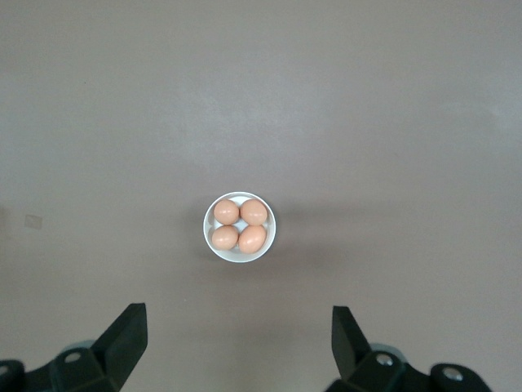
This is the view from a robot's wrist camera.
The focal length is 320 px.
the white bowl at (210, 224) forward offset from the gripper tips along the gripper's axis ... 37.9 centimeters
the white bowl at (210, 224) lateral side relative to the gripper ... left
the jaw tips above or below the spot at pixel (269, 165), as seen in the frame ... below
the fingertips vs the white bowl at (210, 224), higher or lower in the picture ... lower
